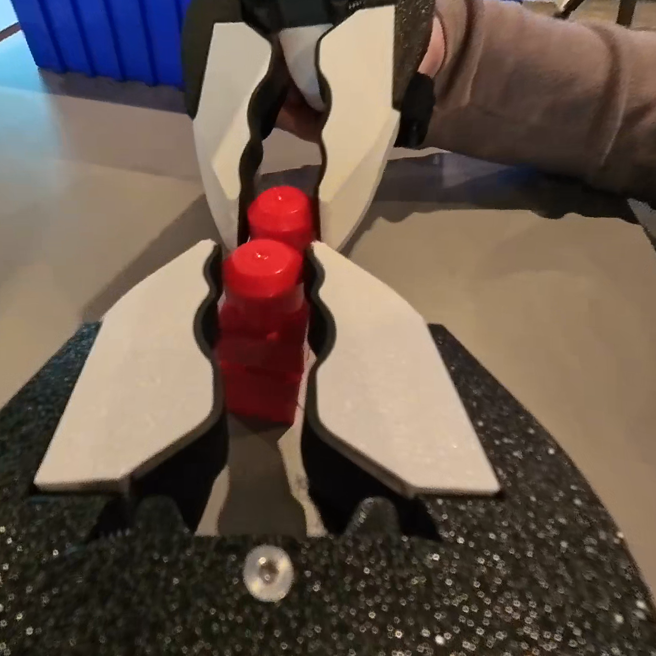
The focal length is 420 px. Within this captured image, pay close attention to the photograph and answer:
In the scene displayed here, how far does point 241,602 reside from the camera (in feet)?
0.165

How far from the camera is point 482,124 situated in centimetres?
26.3

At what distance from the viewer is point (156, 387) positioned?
0.076 meters

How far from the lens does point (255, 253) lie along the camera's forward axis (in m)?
0.130

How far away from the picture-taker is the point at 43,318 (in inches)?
7.65

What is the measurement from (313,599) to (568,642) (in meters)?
0.027

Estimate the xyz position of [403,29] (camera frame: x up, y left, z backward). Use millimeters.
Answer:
(106, -26, -142)

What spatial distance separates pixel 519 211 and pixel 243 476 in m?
0.242

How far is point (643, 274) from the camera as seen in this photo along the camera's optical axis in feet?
0.891

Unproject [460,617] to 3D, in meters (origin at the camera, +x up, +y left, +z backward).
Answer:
(-0.031, -0.013, -0.053)

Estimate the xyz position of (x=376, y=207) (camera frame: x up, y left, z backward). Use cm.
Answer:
(8.3, -2.9, -28.0)

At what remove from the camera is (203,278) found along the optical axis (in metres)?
0.105

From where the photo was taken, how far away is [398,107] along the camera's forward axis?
14.3cm

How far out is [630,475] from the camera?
19.7 centimetres
